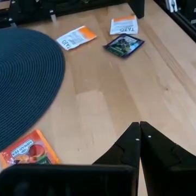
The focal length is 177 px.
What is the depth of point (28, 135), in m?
0.270
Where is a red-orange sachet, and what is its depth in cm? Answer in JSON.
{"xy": [28, 153], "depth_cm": 25.1}
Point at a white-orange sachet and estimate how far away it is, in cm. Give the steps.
Position in the image: (76, 37)
Edge pixels: (60, 45), (91, 30)
Apparent span = √((91 - 60)² + (45 - 30)²) = 34 px
Actual span ≈ 8.5 cm
Depth = focal length × actual span / apparent span = 177 × 8.5 / 34 = 44.2 cm
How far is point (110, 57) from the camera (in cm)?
37.5
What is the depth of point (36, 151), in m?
0.254
